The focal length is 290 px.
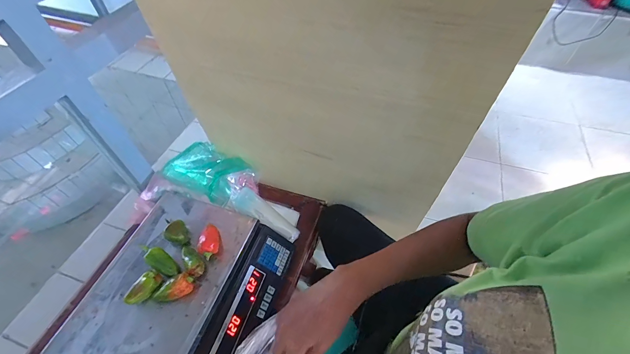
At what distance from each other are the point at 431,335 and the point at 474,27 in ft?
1.04

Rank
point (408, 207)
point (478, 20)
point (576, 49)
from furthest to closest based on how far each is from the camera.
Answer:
point (576, 49) → point (408, 207) → point (478, 20)

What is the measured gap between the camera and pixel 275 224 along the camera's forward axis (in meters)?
0.71

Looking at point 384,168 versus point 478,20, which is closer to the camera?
point 478,20

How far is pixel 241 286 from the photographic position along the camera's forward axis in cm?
56.2

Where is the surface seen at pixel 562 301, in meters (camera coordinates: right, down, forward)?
(0.178, 0.090, 0.210)

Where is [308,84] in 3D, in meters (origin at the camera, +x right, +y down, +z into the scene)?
(-0.011, -0.148, 0.468)

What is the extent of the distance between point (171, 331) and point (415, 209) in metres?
0.53

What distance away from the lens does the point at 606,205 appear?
8.74 inches

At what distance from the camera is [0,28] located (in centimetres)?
44.5

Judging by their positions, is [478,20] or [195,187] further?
[195,187]

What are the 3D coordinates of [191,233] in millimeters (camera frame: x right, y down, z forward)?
(-255, 115, 602)

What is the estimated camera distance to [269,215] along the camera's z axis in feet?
2.37

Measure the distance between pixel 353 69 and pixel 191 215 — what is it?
17.34 inches

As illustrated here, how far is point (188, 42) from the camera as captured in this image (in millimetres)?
473

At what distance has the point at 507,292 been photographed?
0.786ft

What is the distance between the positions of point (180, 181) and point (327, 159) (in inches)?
14.49

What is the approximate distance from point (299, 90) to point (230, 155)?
31.9cm

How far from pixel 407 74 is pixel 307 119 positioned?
0.653 feet

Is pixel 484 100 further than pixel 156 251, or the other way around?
pixel 156 251

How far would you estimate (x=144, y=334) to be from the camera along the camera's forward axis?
486mm

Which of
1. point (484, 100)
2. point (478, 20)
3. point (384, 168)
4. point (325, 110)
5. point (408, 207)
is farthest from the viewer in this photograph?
point (408, 207)

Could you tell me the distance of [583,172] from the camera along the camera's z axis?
4.539ft
